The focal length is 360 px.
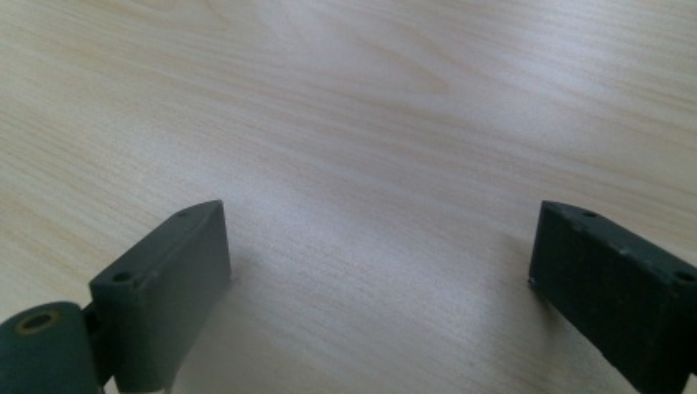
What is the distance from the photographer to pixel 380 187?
0.118m

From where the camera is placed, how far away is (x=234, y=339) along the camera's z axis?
0.317 feet

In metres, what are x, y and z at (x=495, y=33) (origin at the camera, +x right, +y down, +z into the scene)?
(0.063, -0.070, 0.152)

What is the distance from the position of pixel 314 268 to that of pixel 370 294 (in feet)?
0.059

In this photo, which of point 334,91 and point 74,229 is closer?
point 74,229

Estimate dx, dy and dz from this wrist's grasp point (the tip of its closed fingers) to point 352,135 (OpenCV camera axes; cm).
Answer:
(-0.7, -2.8, 1.5)

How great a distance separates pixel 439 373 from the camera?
9.3 cm

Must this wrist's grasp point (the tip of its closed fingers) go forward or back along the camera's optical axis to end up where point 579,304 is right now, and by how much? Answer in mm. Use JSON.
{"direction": "back", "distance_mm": 37}

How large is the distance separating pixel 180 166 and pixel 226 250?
0.048 meters

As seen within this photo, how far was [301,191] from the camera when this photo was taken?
0.385 feet

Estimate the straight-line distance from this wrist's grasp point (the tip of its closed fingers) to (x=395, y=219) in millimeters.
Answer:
6

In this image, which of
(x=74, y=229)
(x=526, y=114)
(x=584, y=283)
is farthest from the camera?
(x=526, y=114)

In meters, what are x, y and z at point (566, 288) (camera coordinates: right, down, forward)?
(0.048, 0.020, 0.078)

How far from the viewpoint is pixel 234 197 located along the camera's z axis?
0.382ft

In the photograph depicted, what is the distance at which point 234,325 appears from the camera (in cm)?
9.8

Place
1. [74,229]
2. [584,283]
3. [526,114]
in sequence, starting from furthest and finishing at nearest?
[526,114] > [74,229] > [584,283]

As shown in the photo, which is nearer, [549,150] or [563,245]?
[563,245]

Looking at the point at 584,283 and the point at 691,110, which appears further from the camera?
the point at 691,110

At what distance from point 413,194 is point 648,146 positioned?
0.285 ft

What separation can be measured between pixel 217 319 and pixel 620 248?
0.315ft

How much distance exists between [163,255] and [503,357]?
0.087 m

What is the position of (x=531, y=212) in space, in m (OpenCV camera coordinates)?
(0.059, 0.005, 0.114)

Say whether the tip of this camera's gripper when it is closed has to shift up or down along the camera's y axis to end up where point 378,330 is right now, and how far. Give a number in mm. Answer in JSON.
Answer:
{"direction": "down", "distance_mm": 30}

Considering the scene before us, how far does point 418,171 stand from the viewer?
121mm

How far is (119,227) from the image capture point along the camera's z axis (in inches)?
4.39

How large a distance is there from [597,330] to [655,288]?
0.66 inches

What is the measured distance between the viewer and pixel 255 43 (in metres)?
0.149
